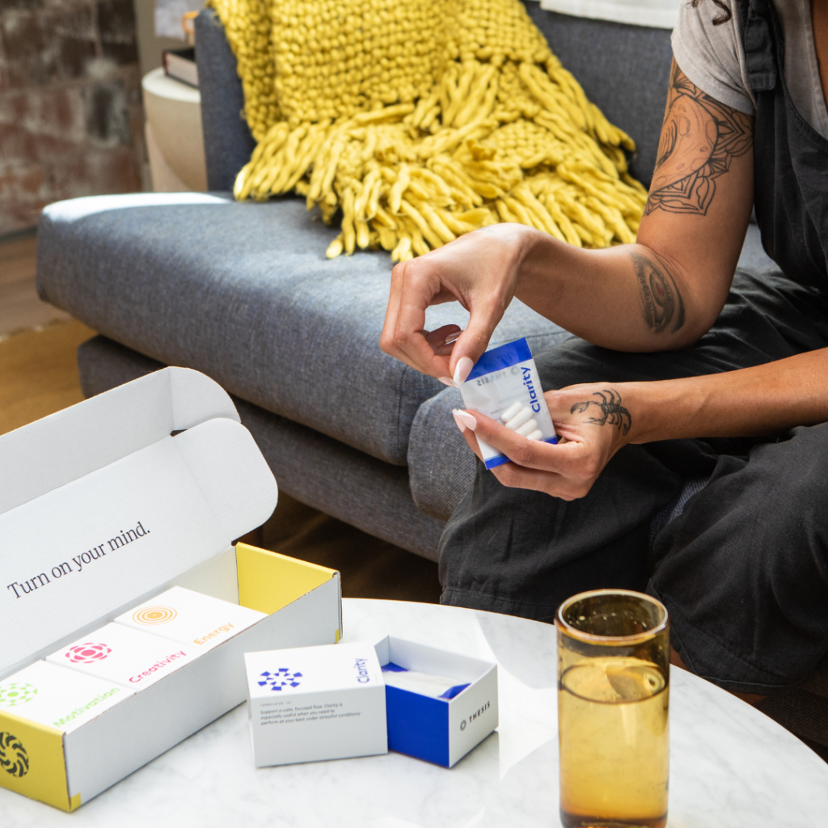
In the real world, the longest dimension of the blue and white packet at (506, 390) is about 10 centimetres.
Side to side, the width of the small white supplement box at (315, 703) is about 10 centimetres.
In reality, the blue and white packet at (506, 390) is 7 centimetres wide.
